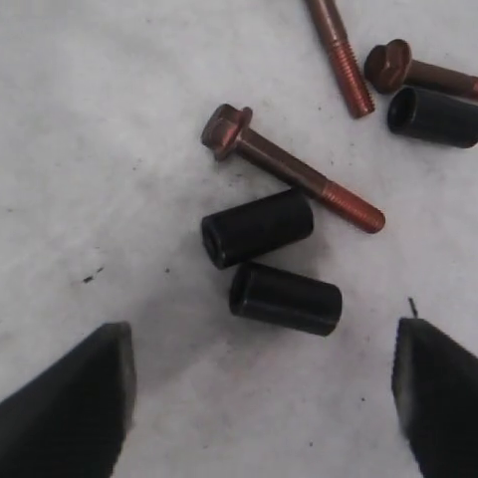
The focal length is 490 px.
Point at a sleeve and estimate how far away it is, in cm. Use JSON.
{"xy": [286, 297], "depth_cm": 15.3}
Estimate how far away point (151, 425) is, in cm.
14.7
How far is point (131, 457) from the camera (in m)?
0.144
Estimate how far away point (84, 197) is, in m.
0.145
